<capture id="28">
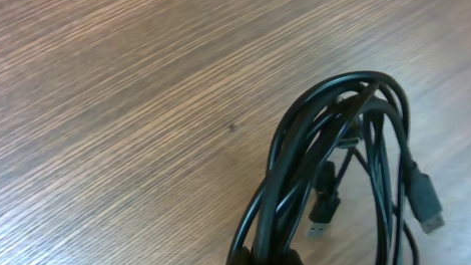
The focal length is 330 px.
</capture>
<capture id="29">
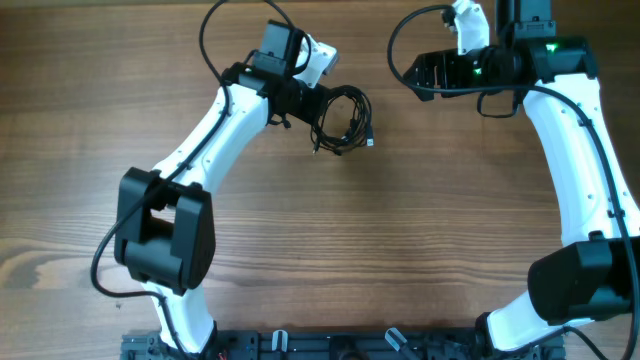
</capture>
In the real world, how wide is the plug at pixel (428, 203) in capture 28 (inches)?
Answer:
0.5
